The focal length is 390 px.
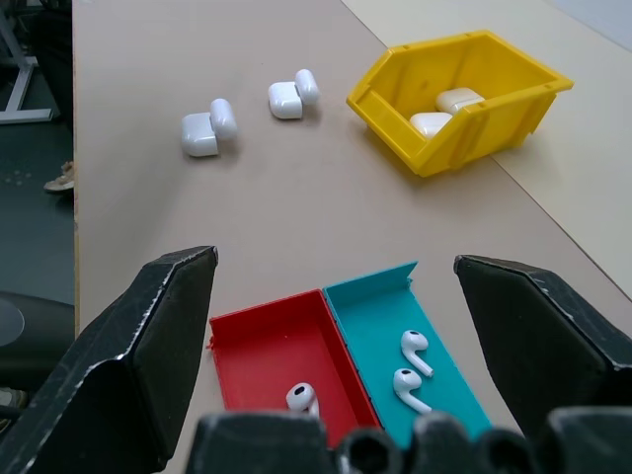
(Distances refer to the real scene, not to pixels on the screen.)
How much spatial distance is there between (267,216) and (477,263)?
0.771 feet

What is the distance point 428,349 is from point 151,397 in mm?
217

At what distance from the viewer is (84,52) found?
0.449 meters

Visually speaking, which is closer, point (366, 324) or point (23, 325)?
point (366, 324)

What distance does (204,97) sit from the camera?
0.412 meters

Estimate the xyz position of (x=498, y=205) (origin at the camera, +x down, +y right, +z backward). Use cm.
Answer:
(-2.6, 16.4, -34.2)

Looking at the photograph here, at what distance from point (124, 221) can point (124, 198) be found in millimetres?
25

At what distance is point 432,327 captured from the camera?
0.844 feet

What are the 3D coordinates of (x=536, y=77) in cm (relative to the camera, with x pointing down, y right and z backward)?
(-15.1, 21.5, -37.0)

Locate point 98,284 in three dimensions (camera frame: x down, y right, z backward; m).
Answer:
(0.033, -0.144, -0.259)

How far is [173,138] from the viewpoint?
14.37 inches

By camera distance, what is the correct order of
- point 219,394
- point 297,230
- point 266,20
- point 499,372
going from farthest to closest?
1. point 266,20
2. point 297,230
3. point 219,394
4. point 499,372

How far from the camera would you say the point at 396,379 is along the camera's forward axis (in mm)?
229

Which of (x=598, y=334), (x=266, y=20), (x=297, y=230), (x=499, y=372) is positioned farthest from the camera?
(x=266, y=20)

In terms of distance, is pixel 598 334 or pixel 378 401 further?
pixel 378 401

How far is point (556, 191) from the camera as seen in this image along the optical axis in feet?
1.180

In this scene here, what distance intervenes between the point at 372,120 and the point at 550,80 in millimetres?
171

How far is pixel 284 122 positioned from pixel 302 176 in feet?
0.265

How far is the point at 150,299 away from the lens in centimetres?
6.6

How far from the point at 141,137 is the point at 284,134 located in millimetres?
134

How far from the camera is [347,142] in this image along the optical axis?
383 mm

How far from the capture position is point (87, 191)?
1.023 feet

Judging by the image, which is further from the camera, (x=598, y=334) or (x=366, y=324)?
(x=366, y=324)
